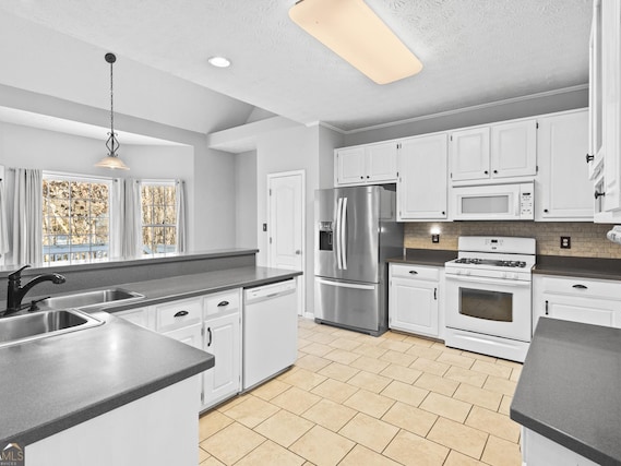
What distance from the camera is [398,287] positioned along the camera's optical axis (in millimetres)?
3964

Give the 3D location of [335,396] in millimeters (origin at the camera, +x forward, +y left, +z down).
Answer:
(2572, -186, 1223)

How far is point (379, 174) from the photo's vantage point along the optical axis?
4.26 m

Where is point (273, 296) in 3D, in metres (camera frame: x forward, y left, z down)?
(2.81, 0.30, 0.52)

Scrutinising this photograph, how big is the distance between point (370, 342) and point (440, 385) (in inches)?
42.3

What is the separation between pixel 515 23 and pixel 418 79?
0.97 meters

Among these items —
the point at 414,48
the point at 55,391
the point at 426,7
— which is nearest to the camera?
the point at 55,391

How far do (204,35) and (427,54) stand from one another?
172 centimetres

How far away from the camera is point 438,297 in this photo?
371 cm

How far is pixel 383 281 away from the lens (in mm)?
3990

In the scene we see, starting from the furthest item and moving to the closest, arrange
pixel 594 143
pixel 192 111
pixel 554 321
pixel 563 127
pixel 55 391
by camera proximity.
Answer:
pixel 192 111 > pixel 563 127 > pixel 554 321 > pixel 594 143 > pixel 55 391

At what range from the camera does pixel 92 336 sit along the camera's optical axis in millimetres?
1356

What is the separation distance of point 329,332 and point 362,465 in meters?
2.24

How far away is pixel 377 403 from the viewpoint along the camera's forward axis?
2482 mm

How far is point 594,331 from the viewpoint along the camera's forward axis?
141 centimetres

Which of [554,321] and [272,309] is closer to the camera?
[554,321]

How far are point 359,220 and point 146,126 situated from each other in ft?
11.6

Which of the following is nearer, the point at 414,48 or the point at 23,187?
the point at 414,48

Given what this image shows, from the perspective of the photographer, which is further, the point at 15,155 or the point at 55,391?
the point at 15,155

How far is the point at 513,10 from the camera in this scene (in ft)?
7.23

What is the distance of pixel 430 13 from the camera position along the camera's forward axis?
2.23 meters

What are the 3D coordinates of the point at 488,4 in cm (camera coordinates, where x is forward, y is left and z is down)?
(215, -110, -141)

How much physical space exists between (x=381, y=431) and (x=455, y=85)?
123 inches
